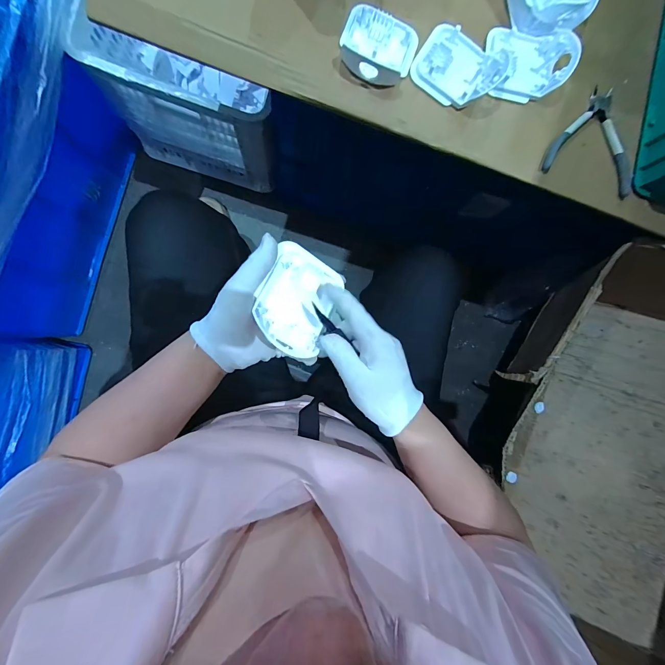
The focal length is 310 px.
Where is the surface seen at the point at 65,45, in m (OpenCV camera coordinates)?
(-0.435, -0.467, 0.511)

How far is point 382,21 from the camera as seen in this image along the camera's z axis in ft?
1.235

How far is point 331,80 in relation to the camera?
381 mm

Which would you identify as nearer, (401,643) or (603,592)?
(401,643)

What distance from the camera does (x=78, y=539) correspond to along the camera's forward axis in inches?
7.51

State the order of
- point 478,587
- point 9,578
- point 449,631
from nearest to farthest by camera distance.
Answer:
1. point 9,578
2. point 449,631
3. point 478,587

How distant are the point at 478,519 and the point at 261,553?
8.84 inches

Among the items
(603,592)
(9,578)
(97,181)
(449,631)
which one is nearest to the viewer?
(9,578)

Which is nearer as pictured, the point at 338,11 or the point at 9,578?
the point at 9,578

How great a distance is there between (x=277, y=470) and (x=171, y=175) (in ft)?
2.918

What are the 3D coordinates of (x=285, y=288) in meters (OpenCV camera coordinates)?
(-0.047, -0.044, 0.317)

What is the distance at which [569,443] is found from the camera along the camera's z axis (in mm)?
680

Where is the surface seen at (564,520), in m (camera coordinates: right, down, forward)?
(0.482, 0.390, 0.652)

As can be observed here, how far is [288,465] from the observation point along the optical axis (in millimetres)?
266

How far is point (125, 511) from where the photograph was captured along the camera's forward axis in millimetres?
212

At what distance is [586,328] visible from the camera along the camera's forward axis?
0.681m

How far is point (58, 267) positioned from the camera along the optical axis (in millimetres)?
686

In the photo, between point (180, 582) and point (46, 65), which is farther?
point (46, 65)

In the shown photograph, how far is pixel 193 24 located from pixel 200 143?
0.363 metres

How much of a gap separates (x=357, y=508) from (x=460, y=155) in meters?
0.431

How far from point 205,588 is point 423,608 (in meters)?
0.131

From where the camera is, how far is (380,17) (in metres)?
0.375

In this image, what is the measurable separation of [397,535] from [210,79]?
89.4 centimetres
